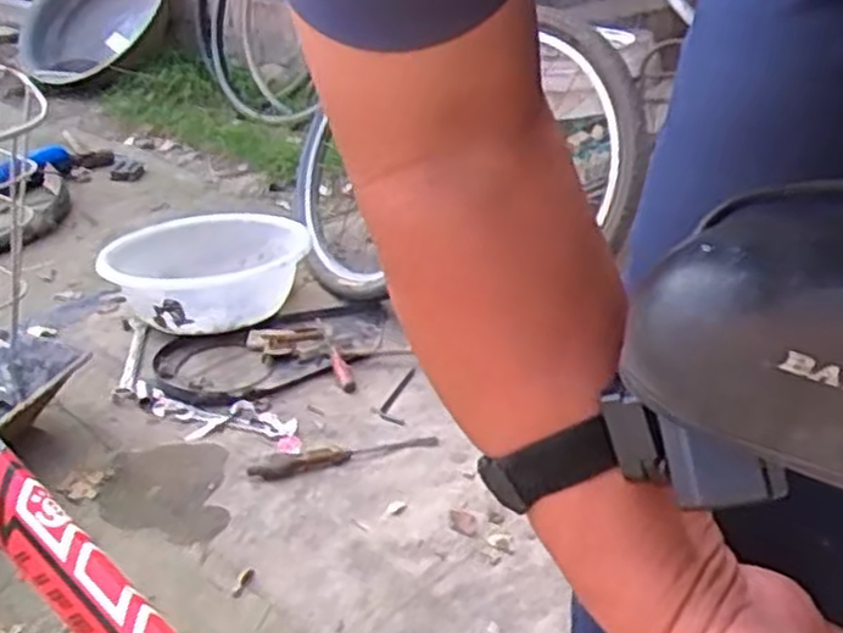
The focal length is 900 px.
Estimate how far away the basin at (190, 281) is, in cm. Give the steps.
Endpoints: (95, 269), (310, 243)
Real size ≈ 36.1 cm
Size in pixels = √((310 − 95)² + (269 − 243)²) = 217 px
Depth = focal length × real size ÷ size in pixels = 900 × 36.1 ÷ 217 = 149.7 cm
